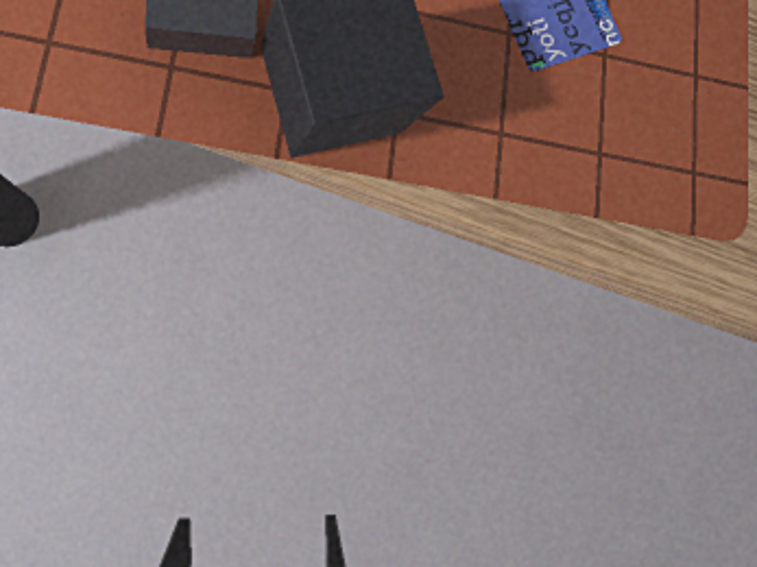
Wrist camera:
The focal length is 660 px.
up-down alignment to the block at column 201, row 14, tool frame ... up by 4.9 in
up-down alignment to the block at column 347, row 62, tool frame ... up by 4.1 in
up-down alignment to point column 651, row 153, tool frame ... up by 2.6 in
